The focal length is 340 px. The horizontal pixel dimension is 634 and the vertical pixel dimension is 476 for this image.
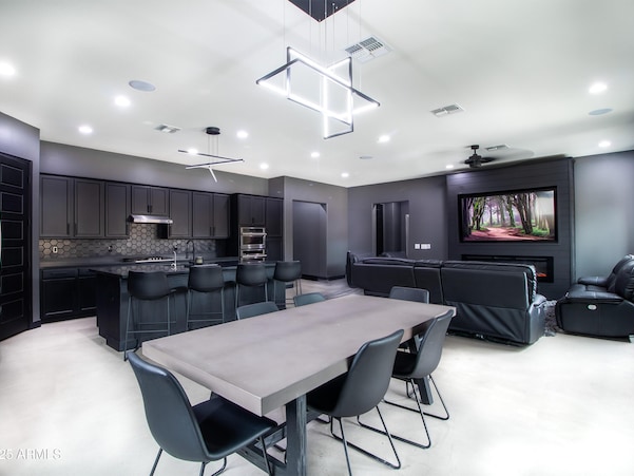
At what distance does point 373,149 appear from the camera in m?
6.12

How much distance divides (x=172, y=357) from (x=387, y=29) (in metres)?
2.71

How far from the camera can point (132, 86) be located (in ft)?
11.7

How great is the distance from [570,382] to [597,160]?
559 centimetres

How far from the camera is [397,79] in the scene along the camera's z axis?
3.48 metres

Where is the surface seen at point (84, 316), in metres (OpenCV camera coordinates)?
(-3.82, 1.29, 5.67)

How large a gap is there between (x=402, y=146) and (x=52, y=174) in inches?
224

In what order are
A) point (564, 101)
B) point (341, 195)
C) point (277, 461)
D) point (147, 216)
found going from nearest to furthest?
1. point (277, 461)
2. point (564, 101)
3. point (147, 216)
4. point (341, 195)

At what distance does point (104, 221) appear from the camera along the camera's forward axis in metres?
5.96

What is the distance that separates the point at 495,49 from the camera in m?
2.91

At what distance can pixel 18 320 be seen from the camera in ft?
15.2

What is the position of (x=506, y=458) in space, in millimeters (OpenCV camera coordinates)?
(1146, 1330, 2055)

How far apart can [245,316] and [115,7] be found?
2332mm

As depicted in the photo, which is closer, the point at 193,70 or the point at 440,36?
the point at 440,36

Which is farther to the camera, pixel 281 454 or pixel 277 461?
pixel 281 454

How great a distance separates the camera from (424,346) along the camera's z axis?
207cm

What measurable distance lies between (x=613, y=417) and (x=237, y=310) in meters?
2.87

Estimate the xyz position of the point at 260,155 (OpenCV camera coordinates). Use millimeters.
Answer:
(-1084, -1569, 6532)

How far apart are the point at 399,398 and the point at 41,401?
2.94 meters

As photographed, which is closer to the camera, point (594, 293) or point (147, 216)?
point (594, 293)

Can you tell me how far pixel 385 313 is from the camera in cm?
253

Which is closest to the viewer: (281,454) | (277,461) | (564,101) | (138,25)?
(277,461)

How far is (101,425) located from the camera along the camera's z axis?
2469mm
